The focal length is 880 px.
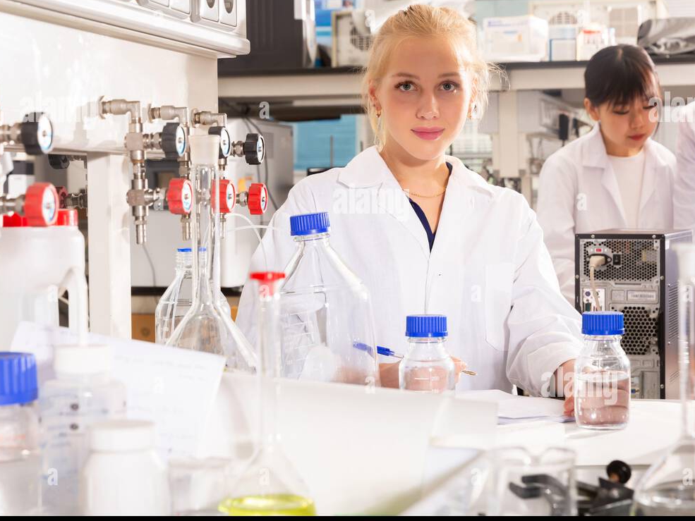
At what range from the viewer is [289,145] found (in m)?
4.37

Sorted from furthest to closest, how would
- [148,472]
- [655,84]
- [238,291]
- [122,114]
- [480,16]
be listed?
[480,16]
[238,291]
[655,84]
[122,114]
[148,472]

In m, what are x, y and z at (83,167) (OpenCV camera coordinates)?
(-0.43, -0.15, 1.45)

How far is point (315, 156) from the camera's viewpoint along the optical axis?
814cm

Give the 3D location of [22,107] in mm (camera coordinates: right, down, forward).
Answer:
(-409, -193, 1108)

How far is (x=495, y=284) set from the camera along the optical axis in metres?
1.77

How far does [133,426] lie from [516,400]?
84cm

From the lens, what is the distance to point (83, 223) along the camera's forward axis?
1391 mm

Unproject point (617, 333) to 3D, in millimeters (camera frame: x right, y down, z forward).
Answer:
(350, 95, 1130)

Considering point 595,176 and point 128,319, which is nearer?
point 128,319

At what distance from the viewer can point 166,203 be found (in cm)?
119

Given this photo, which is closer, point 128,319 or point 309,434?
point 309,434

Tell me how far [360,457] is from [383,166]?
1.23 meters

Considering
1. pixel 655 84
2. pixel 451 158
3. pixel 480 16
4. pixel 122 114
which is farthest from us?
pixel 480 16

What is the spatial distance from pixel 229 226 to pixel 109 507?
3.93 ft

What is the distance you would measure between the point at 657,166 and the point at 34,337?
268 cm

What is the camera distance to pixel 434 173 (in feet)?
6.26

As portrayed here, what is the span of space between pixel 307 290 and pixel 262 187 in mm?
229

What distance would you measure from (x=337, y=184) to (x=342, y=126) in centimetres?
666

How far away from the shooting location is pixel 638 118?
3048mm

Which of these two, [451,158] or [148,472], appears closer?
[148,472]

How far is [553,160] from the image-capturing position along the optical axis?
3.10 metres
